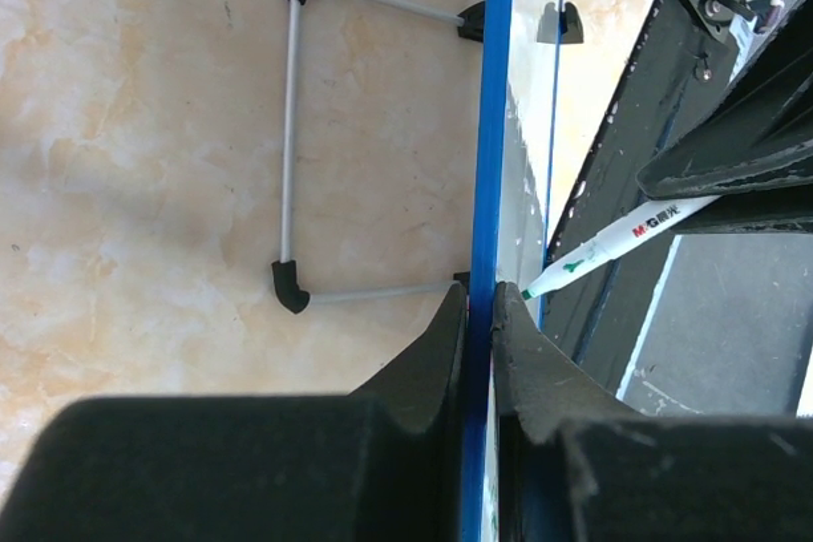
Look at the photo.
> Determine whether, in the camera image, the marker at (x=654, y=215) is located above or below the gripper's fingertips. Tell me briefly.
The marker at (x=654, y=215) appears above the gripper's fingertips in the camera image.
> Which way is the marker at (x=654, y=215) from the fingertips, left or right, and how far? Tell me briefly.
Roughly 5.2 centimeters right.
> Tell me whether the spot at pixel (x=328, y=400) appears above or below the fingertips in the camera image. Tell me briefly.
The spot at pixel (x=328, y=400) appears below the fingertips in the camera image.
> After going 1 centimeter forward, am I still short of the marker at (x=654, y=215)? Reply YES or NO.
YES
